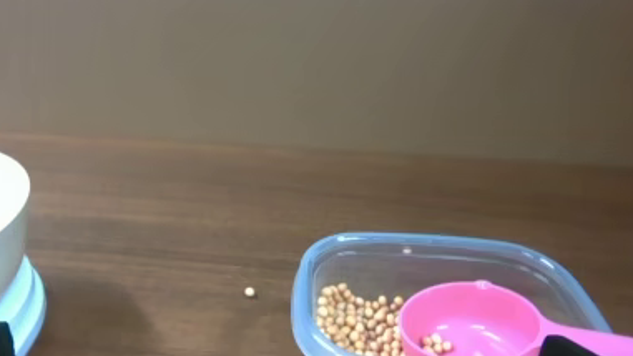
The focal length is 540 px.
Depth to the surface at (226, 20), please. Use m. Its depth is about 0.565 metres.
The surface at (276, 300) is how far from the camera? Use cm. 39.2 centimetres, roughly.
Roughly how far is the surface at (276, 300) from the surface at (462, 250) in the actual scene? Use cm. Roughly 13.6 centimetres in a straight line.
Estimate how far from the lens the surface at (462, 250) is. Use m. It's 0.343 metres away.
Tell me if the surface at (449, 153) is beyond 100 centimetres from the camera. Nope
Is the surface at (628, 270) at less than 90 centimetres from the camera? Yep
